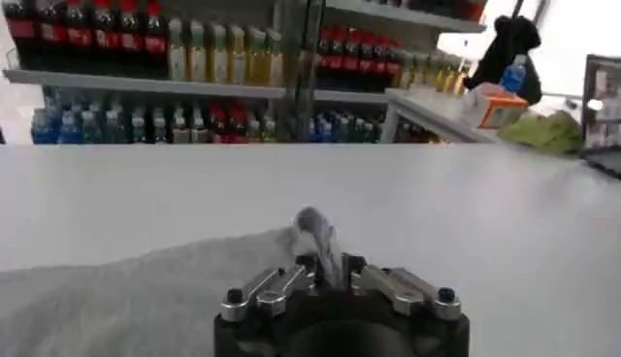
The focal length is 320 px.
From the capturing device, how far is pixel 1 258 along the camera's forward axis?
0.27 meters

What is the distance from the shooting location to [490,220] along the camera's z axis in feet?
1.48

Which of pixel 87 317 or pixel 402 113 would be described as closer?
pixel 87 317

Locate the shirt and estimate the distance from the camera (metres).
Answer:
(147, 292), 0.256 metres

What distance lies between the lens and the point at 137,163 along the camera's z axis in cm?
44.5

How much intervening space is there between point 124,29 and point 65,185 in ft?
2.95

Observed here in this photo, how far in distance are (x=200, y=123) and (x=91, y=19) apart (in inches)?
18.08

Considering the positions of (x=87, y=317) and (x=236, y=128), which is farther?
(x=236, y=128)

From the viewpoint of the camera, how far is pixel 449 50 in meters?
1.85

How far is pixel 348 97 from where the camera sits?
1.40m

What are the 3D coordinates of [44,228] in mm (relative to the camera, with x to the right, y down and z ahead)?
(-258, 44, 306)

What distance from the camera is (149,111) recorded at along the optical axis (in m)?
1.30

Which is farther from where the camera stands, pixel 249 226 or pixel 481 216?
pixel 481 216

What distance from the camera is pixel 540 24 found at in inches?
93.92

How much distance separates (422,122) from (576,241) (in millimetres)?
767

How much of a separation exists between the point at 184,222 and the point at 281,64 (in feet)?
3.47

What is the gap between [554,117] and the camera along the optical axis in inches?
33.38

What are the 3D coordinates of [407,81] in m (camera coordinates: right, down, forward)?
(0.450, -0.474, 1.505)
